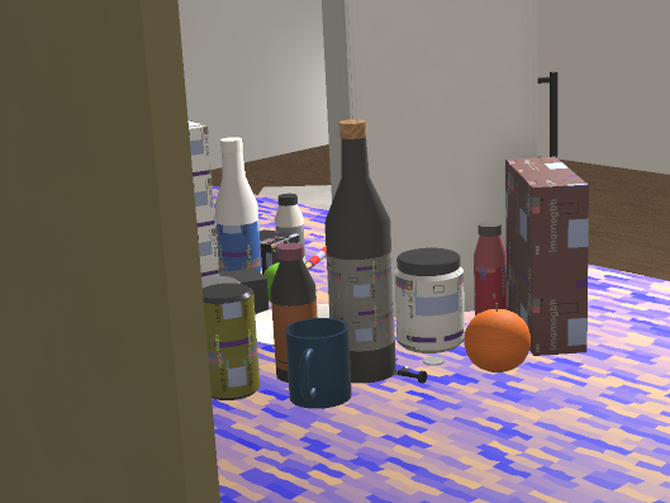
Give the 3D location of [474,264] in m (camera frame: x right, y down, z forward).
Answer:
(0.182, 0.016, 1.564)

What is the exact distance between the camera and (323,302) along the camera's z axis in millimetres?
1703

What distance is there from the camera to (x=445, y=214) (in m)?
1.59

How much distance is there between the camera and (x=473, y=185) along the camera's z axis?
1585 millimetres

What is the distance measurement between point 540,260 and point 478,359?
142 millimetres

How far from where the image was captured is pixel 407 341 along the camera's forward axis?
4.882 ft

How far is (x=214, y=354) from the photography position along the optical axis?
1.36 metres

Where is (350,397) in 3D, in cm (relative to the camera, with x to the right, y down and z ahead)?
(1.7, 16.5, 135.9)

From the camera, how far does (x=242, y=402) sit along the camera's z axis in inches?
53.79

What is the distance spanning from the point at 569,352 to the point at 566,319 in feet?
0.14

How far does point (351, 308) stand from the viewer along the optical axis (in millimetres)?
1378

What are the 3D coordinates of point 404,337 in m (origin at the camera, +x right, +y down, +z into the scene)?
(0.086, 0.107, 1.490)

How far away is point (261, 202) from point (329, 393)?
102.5 centimetres

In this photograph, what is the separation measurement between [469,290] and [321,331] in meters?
0.31

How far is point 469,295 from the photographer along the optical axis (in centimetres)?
162.6

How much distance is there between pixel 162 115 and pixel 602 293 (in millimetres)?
1221

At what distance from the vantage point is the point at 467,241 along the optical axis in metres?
1.60
